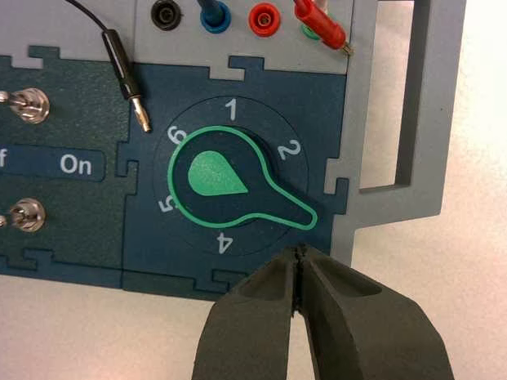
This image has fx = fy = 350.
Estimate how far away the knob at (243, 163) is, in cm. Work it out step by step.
Physical size ≈ 3.6 cm
Edge pixels: (242, 222), (244, 132)
Size in the image = √((244 - 242)² + (222 - 132)²) = 90 px
Depth = focal length · physical size / size in the image = 350 · 3.6 / 90 = 14.0 cm
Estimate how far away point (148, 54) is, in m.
0.162
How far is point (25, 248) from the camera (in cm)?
17.4
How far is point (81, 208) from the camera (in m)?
0.170
